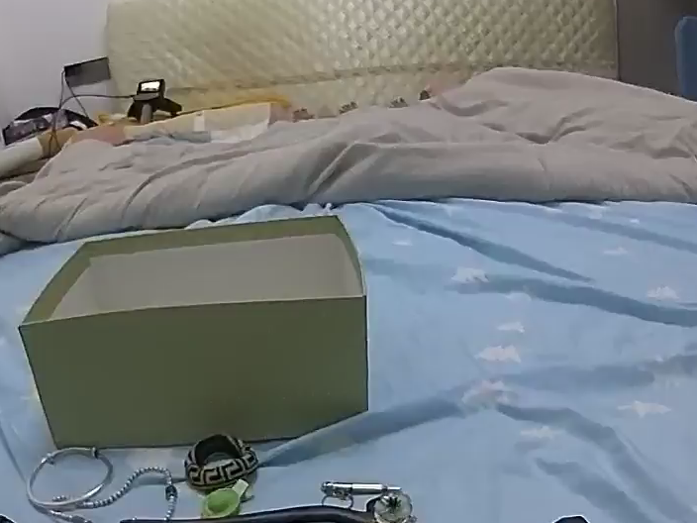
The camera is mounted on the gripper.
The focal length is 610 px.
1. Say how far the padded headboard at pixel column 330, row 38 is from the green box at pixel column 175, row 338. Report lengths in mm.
About 1720 millimetres, straight-line.
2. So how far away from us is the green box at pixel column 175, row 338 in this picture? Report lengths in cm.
39.8 centimetres from the camera.
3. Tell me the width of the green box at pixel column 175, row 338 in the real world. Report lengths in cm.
I'd estimate 23.2 centimetres.
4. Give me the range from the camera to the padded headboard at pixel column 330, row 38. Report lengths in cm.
Approximately 178.9 centimetres.
